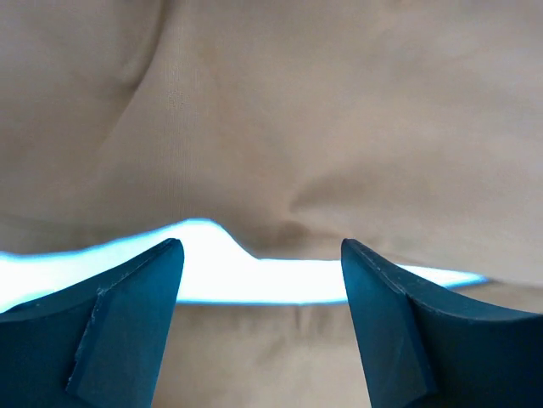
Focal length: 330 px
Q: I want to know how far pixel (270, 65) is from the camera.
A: 14.9 cm
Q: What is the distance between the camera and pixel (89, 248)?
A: 16.4 cm
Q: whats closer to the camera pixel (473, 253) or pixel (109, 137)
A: Pixel (109, 137)
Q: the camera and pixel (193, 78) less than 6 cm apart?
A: Nope
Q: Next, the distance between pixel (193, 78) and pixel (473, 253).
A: 20.2 cm
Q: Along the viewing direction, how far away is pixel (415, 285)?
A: 9.0 cm
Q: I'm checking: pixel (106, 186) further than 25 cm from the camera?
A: Nope
